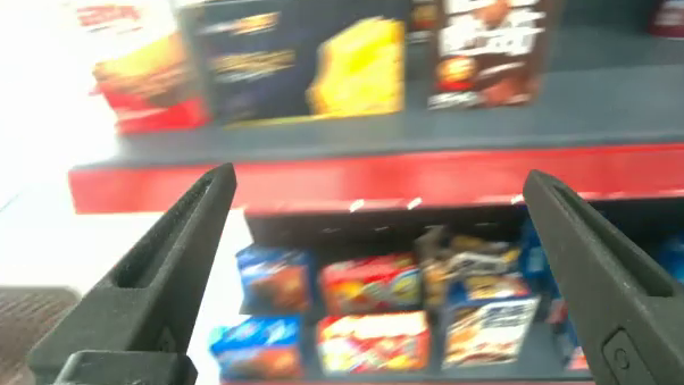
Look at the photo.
Input: At what distance from the camera does the surface at 77,206 appear?
Output: It's about 12.6in away.
Input: Using depth, how far is the surface at 300,119 from the surface at 77,206?
Output: roughly 8.0in
Input: depth of the surface at 614,56 relative to the surface at 300,119, how much more
Output: My estimate is 2.7in.
Input: What is the depth value of the surface at 659,159?
Output: The depth is 11.4in.
Input: Check whether the distance from the camera to the surface at 311,25 is below 9in. Write 1 for yes and 0 for no.
Output: 0
Input: Find the depth of the surface at 284,167.
Output: 11.9in.
Input: Depth reading at the surface at 458,93?
Output: It's roughly 13.3in from the lens.
